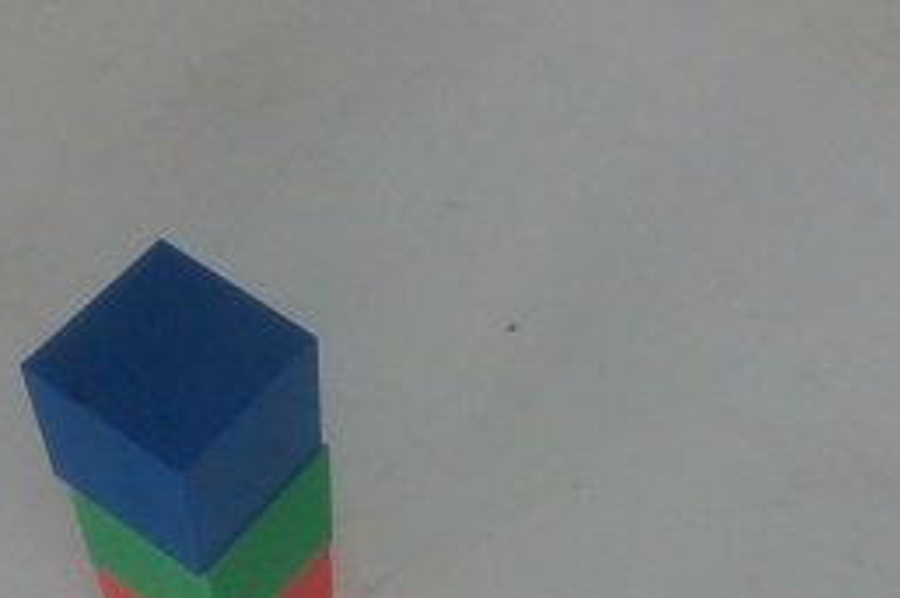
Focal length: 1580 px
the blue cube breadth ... 6.7 centimeters
